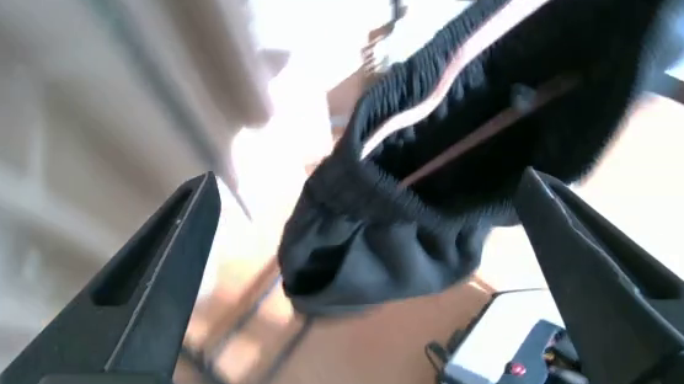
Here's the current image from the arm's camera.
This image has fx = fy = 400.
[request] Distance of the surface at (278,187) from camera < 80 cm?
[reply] No
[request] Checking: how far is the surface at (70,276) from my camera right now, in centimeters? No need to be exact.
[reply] 84
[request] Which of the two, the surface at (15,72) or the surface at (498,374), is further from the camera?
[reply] surface at (498,374)
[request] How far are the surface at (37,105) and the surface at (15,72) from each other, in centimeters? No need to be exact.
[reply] 7
